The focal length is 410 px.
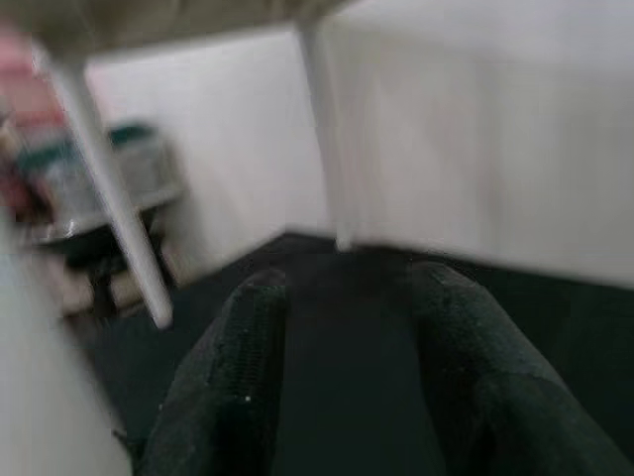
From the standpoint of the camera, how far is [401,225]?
33.02 inches

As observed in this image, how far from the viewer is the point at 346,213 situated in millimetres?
906

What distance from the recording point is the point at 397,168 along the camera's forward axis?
799 mm

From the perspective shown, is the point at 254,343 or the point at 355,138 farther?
the point at 355,138

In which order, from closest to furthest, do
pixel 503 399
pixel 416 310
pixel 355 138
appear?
pixel 503 399, pixel 416 310, pixel 355 138

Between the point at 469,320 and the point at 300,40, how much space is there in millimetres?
765

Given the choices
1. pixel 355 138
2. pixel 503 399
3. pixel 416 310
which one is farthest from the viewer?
pixel 355 138

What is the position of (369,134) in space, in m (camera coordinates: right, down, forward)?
(0.098, -0.203, 0.805)

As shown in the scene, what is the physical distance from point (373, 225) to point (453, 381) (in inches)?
32.63

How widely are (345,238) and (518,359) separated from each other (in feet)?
2.79

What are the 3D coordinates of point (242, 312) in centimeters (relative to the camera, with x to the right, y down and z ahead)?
(-1.5, 1.4, 7.6)

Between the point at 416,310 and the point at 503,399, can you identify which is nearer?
the point at 503,399

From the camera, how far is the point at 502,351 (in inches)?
2.53

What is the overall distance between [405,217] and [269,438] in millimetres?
785

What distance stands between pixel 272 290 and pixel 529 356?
0.05m

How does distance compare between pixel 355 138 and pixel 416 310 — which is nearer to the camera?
pixel 416 310

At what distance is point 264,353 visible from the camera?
0.07 m

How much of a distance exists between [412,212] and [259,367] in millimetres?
774

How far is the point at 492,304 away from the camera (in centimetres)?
7.6

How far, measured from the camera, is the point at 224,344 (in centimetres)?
6.8

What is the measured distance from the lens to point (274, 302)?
0.08 meters

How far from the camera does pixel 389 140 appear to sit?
0.79 m

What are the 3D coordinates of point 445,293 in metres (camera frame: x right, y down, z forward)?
(0.024, 0.011, 0.080)
